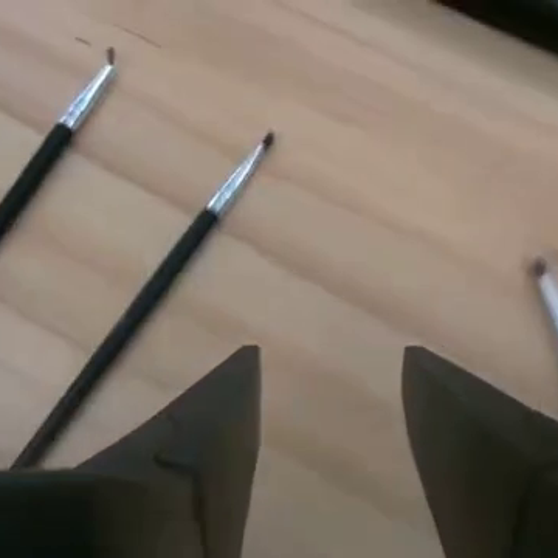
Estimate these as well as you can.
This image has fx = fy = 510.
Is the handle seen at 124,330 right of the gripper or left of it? left
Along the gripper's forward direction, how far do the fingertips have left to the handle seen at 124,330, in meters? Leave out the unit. 0.043
